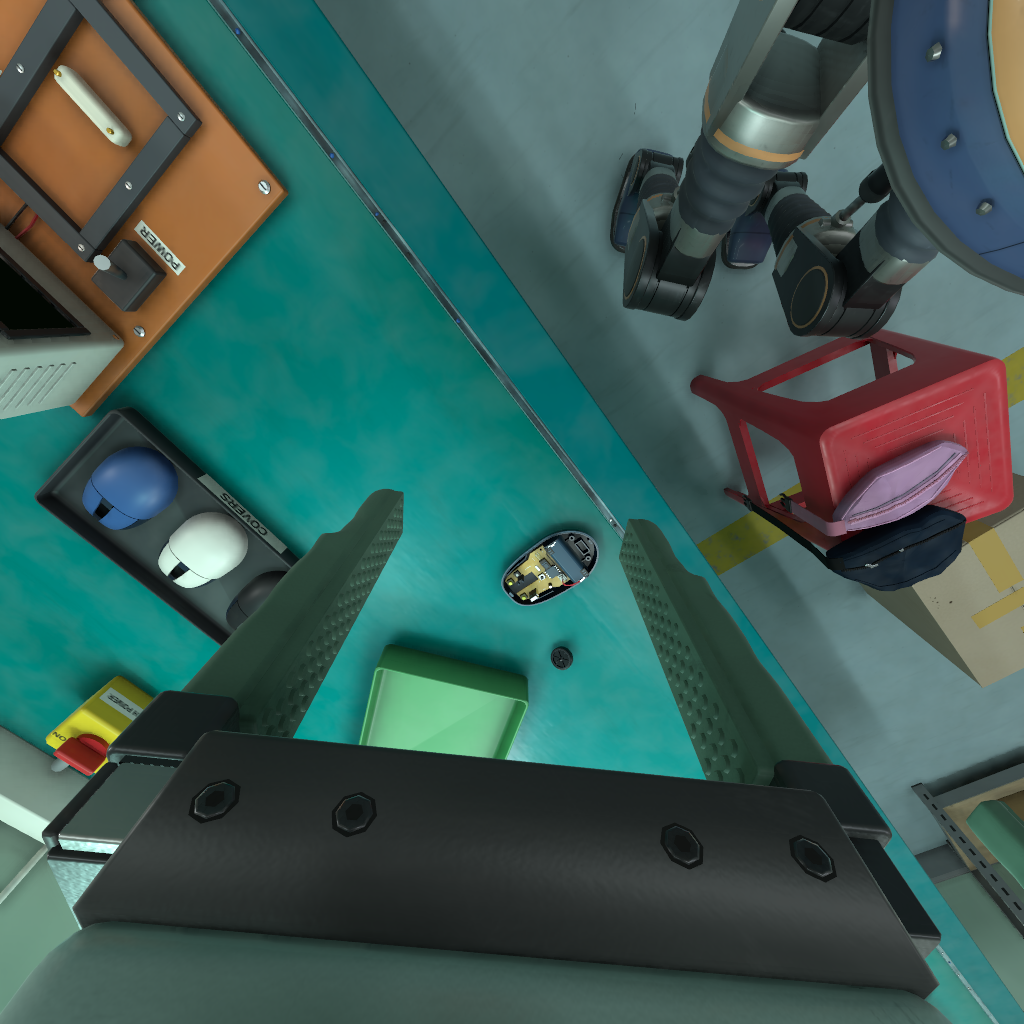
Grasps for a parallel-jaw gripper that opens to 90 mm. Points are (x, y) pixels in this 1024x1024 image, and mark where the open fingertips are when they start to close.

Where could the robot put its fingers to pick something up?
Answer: [[522, 537], [575, 592]]

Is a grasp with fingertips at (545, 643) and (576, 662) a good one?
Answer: Yes

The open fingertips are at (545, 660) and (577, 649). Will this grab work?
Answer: Yes

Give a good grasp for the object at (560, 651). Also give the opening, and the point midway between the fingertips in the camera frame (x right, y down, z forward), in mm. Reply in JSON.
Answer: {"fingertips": [[541, 655], [581, 651]], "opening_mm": 45, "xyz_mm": [55, 159, 512]}

